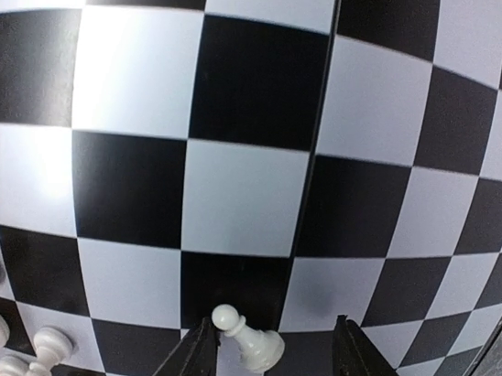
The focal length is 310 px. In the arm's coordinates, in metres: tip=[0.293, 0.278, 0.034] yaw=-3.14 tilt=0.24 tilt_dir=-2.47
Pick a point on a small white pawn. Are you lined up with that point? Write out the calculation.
Small white pawn: pixel (53, 347)
Spot straight below the gripper: (274, 335)
Gap right in the picture ≈ -0.079 m
Gap up in the picture ≈ -0.004 m
Picture right, in the arm's axes = (cos(yaw), sin(yaw)) = (cos(-3.14), sin(-3.14)) = (-1.000, -0.002)
Picture up, in the arm's axes = (-sin(yaw), cos(yaw)) = (0.002, -1.000)
Move = gap right * picture right + gap up * picture up = -0.079 * (-1.000, -0.002) + (-0.004) * (0.002, -1.000) = (0.079, 0.004) m
Target = tip + move = (0.293, 0.278) + (0.079, 0.004) = (0.372, 0.282) m
Length of the move = sqrt(0.079^2 + 0.004^2) = 0.079 m
Lined up (within 0.02 m)? 0.079 >= 0.02, so no
